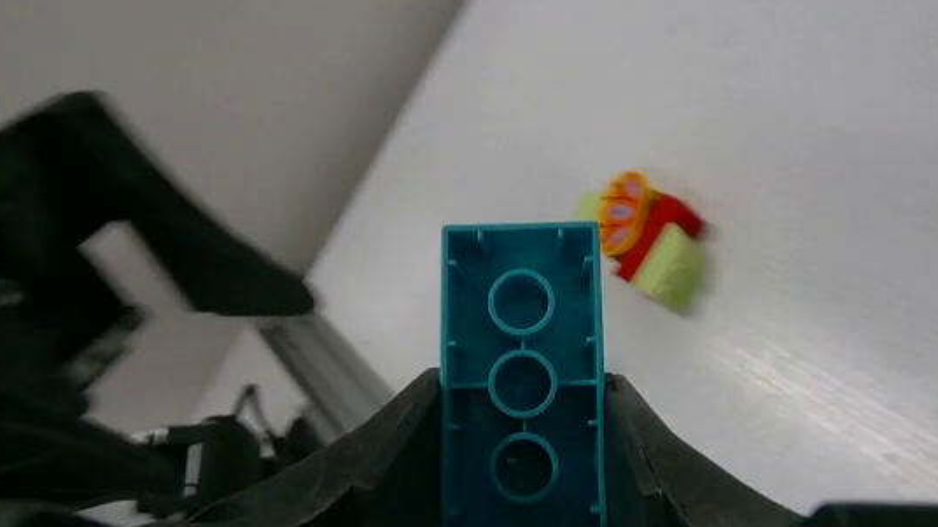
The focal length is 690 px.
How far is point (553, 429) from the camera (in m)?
0.132
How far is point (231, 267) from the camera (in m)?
0.271
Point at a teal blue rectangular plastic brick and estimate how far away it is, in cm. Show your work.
Location: (524, 314)
Edges: (442, 390), (603, 387)
Size in pixels = √((603 − 442)² + (390 − 387)²) = 161 px
Actual size ≈ 3.1 cm
Depth = focal length × actual size / size in pixels = 690 × 3.1 / 161 = 13.3 cm
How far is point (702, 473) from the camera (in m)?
0.090
